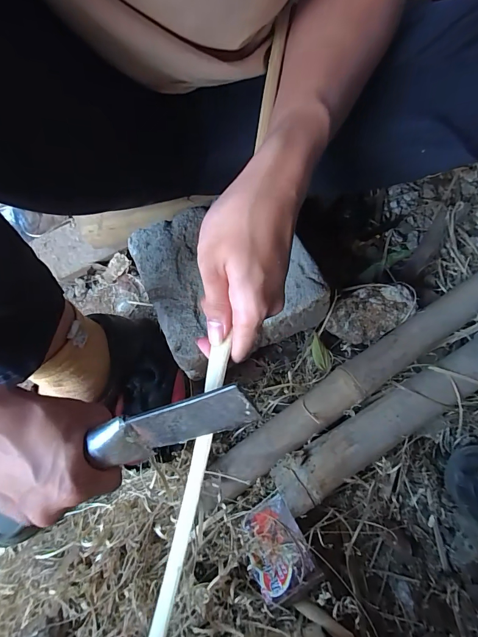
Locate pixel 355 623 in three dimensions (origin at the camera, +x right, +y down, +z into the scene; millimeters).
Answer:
(118, 305, 336)

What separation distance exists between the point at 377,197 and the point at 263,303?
41.3 cm

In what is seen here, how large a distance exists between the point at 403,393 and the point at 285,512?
189mm

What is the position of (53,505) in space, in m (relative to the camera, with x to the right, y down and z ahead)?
(-0.128, 0.130, 0.244)

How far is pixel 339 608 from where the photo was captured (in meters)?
0.348

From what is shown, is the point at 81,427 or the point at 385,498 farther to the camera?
the point at 385,498

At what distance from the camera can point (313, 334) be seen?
0.454m

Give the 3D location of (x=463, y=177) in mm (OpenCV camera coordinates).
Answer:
(361, -225, 538)

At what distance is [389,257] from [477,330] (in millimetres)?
155

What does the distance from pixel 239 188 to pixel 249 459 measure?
0.298m

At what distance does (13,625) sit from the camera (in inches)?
13.70

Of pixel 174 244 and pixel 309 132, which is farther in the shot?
pixel 174 244

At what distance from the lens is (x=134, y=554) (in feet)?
1.190

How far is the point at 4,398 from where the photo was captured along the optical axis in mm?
257

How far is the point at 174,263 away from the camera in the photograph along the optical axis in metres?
0.421

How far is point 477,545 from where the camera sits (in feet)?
1.216

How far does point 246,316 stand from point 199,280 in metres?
0.186

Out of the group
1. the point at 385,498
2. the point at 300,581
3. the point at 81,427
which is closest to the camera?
the point at 81,427

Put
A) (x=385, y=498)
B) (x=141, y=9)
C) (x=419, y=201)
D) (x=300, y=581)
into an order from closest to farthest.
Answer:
(x=141, y=9) < (x=300, y=581) < (x=385, y=498) < (x=419, y=201)

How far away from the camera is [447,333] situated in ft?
1.473

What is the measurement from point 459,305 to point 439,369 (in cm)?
11.4

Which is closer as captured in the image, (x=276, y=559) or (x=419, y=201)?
(x=276, y=559)

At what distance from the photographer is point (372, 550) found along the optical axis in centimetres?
39.5
